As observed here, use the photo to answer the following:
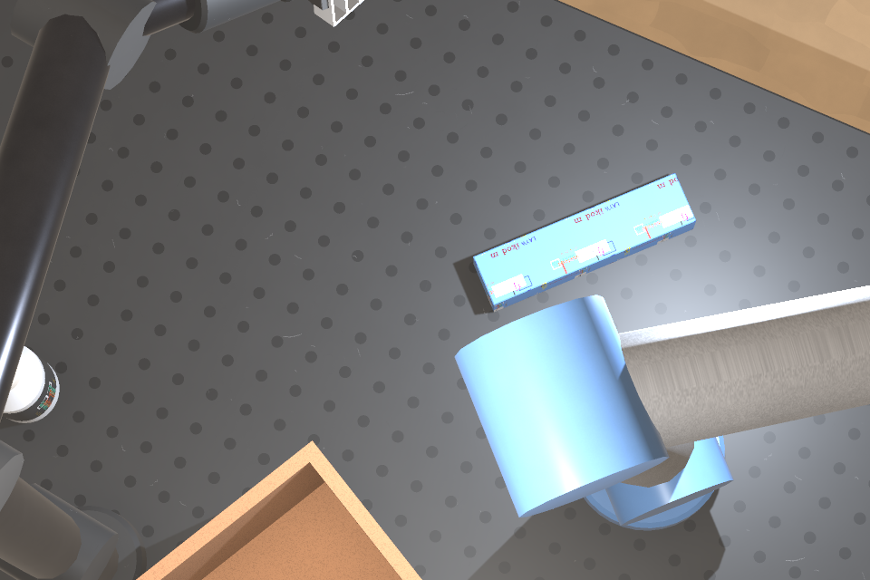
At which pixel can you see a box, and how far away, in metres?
(584,242), 2.127 metres

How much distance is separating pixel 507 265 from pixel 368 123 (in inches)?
6.93

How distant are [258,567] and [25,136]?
0.594 meters

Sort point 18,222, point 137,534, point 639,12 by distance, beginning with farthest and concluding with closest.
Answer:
1. point 639,12
2. point 137,534
3. point 18,222

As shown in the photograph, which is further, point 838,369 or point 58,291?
point 58,291

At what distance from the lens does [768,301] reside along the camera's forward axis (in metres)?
2.153

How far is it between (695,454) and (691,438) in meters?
0.441

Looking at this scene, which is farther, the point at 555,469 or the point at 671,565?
the point at 671,565

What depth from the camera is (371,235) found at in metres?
2.171

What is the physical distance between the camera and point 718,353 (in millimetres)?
1548

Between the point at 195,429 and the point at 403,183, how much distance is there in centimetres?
26.7

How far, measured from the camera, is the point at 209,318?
7.098 feet

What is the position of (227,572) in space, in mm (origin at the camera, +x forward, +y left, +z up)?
(2126, 169, -229)

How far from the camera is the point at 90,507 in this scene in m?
2.108

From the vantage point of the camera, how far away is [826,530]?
2121 mm

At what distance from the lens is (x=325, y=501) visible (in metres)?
2.133

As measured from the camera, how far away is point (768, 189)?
2168mm

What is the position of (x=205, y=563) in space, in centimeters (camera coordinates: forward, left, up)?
(205.4, 18.0, -21.5)
